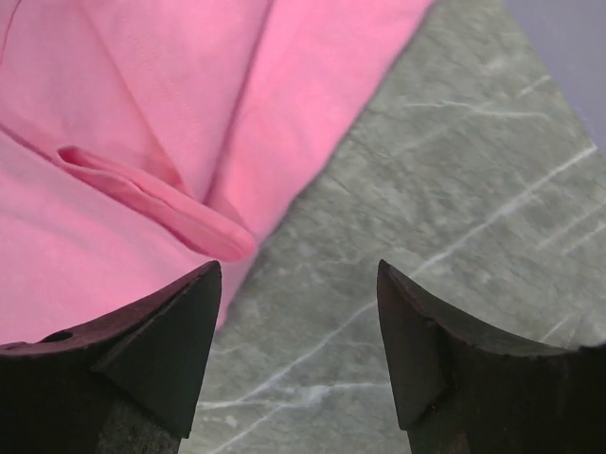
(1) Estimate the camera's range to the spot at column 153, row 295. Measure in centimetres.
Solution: 10.6cm
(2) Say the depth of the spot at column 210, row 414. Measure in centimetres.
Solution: 22.6cm
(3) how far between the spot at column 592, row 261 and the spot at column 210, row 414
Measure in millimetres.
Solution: 305mm
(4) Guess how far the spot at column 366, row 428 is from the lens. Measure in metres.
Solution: 0.258m
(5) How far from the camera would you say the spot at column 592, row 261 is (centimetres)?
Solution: 29.2cm
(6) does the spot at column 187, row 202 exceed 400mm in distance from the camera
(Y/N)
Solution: N
